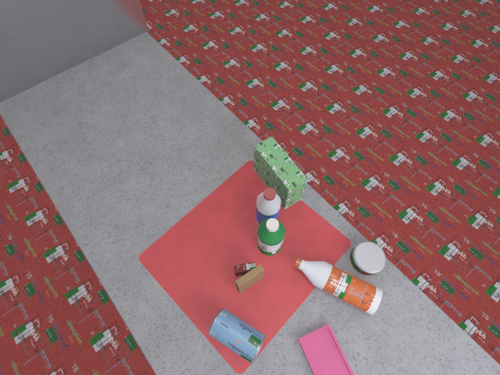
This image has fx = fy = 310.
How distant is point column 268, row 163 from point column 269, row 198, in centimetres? 13
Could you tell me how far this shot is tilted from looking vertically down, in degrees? 28
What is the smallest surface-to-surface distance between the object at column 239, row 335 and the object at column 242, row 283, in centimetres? 5
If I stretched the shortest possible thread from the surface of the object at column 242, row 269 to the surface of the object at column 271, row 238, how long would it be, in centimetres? 4
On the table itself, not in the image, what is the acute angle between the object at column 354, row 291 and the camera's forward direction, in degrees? 62
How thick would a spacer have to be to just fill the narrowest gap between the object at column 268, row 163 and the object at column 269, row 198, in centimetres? 3
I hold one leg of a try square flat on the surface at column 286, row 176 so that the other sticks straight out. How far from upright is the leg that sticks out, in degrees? 0
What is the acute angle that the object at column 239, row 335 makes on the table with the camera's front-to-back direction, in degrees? 59
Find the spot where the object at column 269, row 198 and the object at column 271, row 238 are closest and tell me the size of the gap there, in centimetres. 1
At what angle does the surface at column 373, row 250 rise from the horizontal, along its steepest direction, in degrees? 0
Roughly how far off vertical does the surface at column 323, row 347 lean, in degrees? 90
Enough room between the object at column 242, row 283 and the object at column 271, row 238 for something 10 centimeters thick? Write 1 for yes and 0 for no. 0
